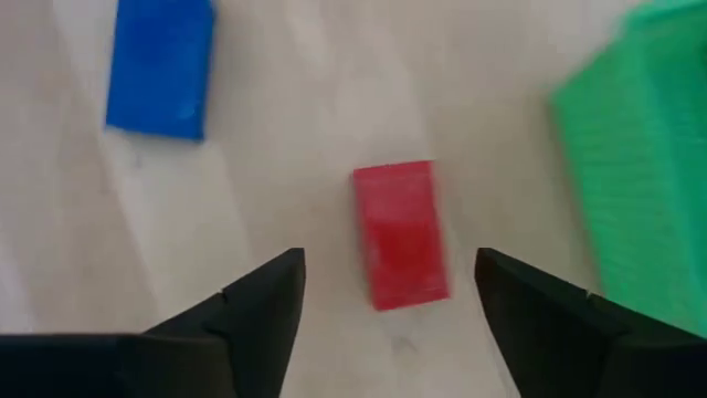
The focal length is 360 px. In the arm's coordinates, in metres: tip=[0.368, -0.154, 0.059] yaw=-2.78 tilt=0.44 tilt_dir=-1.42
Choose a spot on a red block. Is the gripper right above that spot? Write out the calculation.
Red block: at (402, 233)
Where the gripper would land: (370, 251)
Error right in the picture ≈ 0.014 m
Error up in the picture ≈ 0.008 m
Picture right, in the arm's axes = (cos(yaw), sin(yaw)) = (cos(-2.78), sin(-2.78)) = (-0.935, -0.354)
Picture up, in the arm's axes = (-sin(yaw), cos(yaw)) = (0.354, -0.935)
Move = error right × picture right + error up × picture up = 0.014 × (-0.935, -0.354) + 0.008 × (0.354, -0.935) = (-0.010, -0.012) m
New position = tip + move = (0.368, -0.154) + (-0.010, -0.012) = (0.358, -0.166) m
Distance to move = √((-0.010)² + (-0.012)²) = 0.016 m
Lined up (within 0.02 m)? 0.016 < 0.02, so yes
